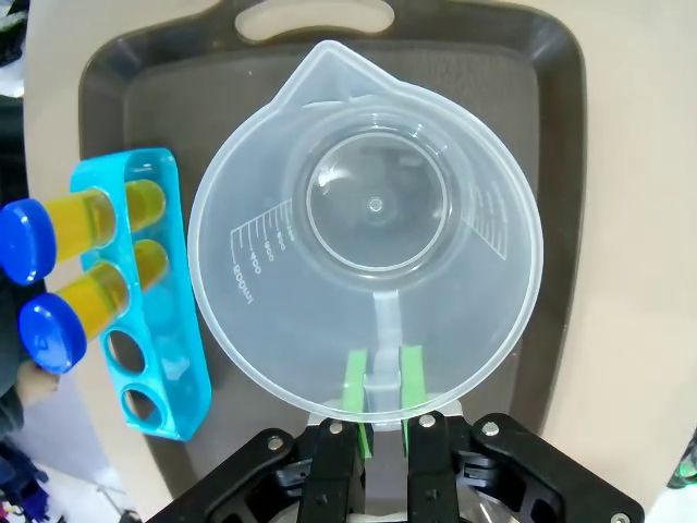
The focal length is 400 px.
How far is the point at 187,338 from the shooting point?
23.1cm

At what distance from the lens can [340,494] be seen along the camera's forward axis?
0.079 m

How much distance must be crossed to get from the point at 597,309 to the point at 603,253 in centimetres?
4.0

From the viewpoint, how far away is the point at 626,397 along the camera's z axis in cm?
25.5

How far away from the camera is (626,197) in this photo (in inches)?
8.23

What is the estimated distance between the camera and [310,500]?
78mm

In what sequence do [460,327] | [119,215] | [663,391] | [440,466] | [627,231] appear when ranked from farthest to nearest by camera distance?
[663,391]
[627,231]
[119,215]
[460,327]
[440,466]

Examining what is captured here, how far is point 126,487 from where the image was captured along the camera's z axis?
12.74 inches

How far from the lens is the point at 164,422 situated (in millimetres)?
206

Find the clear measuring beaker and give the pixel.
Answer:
[365,223]

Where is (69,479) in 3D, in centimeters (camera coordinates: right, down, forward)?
(-167.8, 126.5, 167.6)

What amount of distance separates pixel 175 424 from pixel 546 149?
0.269 meters

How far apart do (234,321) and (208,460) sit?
24.6cm

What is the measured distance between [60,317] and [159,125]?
0.439 feet

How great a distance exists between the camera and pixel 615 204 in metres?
0.211

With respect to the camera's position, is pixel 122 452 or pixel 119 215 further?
pixel 122 452

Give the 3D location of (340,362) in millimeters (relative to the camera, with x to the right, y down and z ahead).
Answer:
(-4, 33, 133)

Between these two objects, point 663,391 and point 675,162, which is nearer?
point 675,162

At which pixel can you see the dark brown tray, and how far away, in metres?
(555, 131), 0.189 metres

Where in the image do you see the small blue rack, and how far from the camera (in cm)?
[164,328], 20.7 cm
